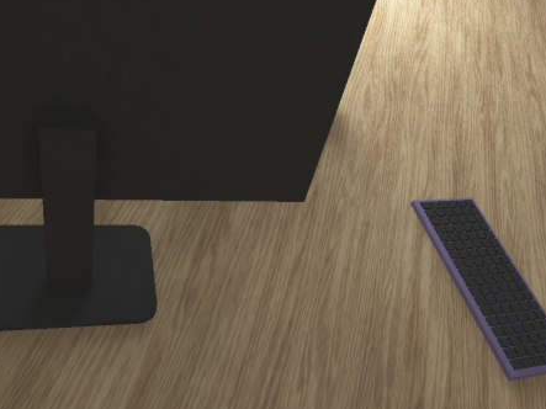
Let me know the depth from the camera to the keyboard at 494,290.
About 100.9 cm.
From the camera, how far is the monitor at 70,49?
About 63.1 cm.
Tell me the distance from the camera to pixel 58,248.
About 79.1 cm.
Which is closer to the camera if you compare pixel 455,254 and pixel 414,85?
Pixel 455,254.
